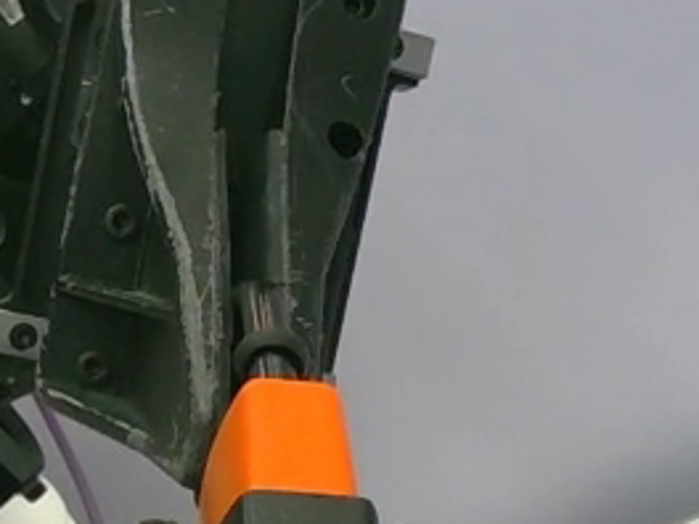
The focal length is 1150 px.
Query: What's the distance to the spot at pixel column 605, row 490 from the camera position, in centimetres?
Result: 86.9
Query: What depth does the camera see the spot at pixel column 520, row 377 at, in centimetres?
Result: 82.7
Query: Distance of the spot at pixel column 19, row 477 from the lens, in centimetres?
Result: 56.7
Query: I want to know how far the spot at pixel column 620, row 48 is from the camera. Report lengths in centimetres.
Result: 75.7
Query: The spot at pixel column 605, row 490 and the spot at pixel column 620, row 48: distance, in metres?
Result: 0.328
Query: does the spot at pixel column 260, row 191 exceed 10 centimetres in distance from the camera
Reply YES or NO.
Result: YES
